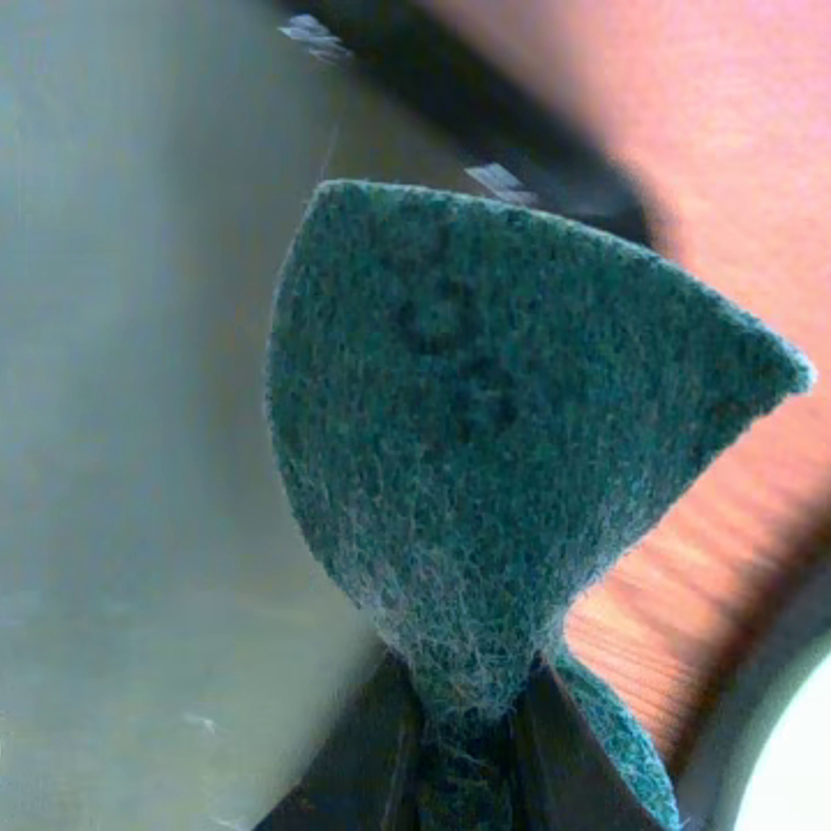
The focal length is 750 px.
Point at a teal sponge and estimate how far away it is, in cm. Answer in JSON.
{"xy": [520, 379], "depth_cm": 7.6}
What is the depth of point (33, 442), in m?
0.178
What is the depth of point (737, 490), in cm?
26.8
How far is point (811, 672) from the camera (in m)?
0.281
